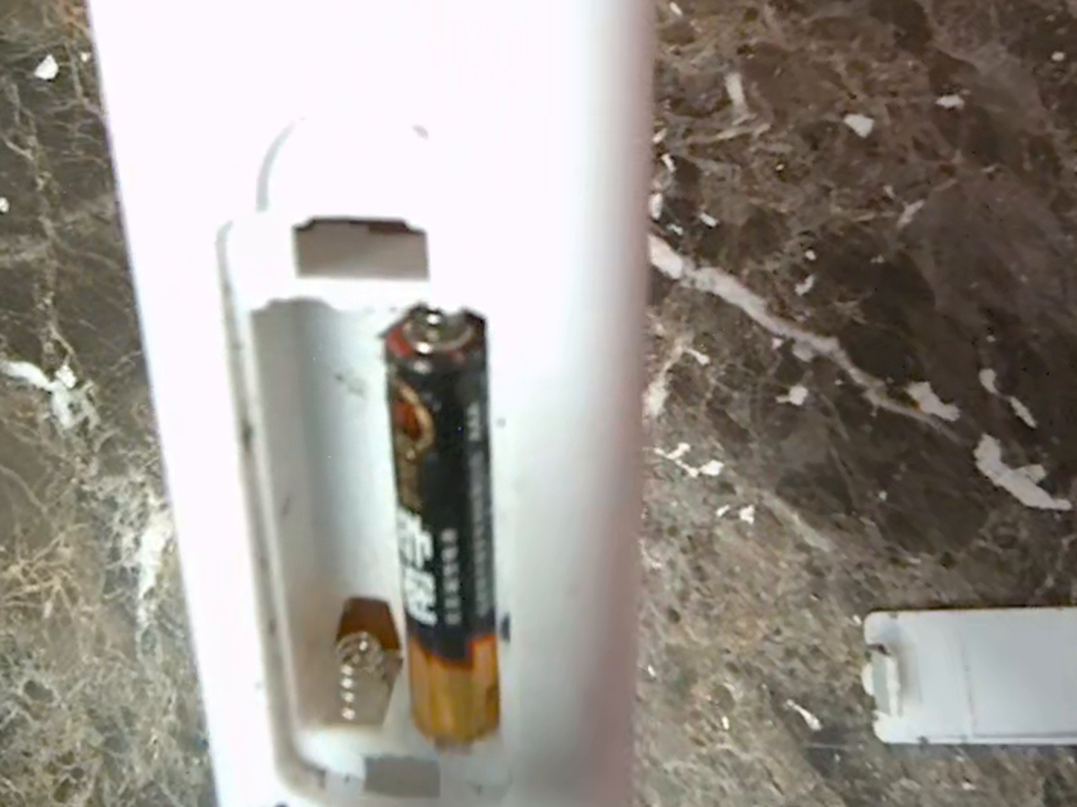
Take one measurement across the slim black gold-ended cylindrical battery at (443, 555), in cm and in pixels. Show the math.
Actual span: about 4.4 cm
Edges: (433, 308), (452, 747)
Span in the image = sqrt((452 - 433)^2 + (747 - 308)^2) = 439 px
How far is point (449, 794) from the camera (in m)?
0.107
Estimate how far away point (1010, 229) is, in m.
0.226
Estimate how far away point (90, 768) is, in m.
0.251
